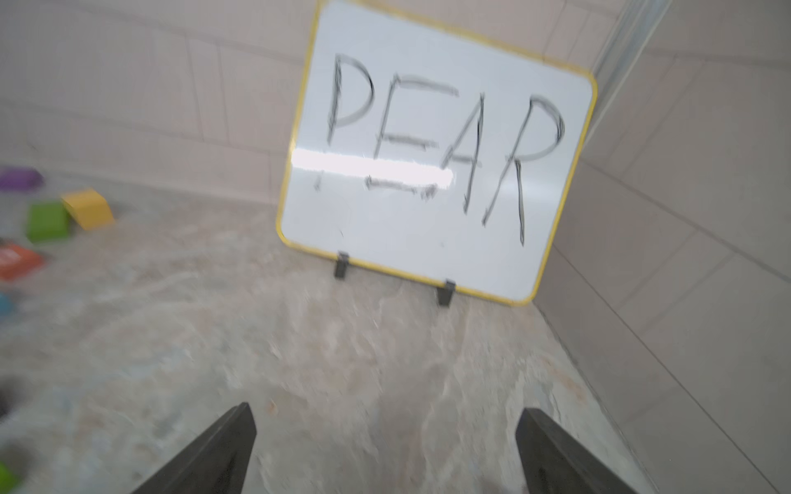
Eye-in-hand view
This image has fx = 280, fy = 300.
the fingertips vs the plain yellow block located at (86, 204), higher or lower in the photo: lower
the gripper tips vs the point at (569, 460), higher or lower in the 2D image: higher
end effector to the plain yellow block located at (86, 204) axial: 255 mm
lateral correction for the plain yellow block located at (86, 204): left 352 mm
